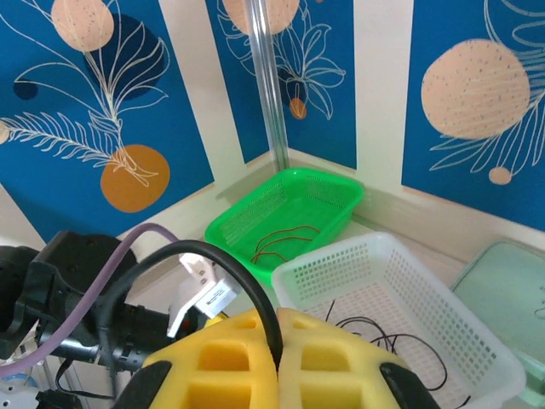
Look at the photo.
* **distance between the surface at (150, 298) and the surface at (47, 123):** 0.431 metres
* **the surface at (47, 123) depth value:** 0.621 metres
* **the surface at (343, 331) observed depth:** 0.078 metres
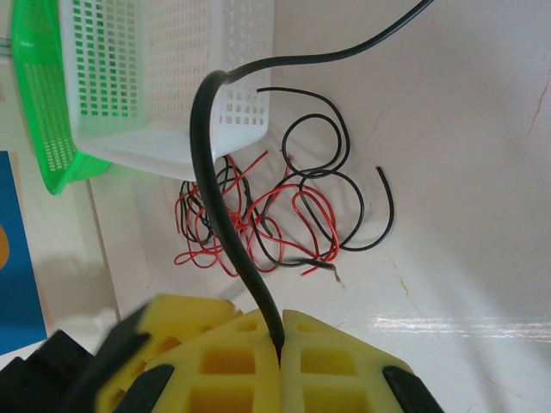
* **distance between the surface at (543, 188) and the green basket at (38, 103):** 0.834 metres
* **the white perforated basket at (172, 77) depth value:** 0.464 metres
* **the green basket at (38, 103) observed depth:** 0.688 metres
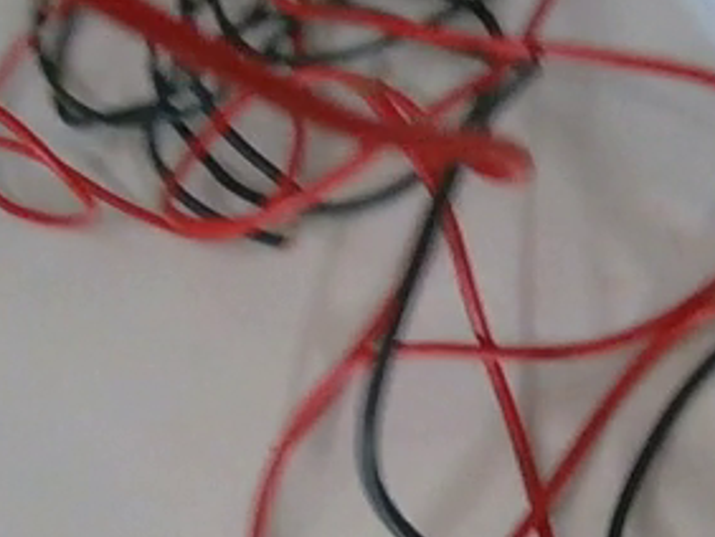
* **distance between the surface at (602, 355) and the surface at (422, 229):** 0.053 metres
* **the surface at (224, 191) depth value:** 0.267 metres
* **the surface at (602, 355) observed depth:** 0.201 metres
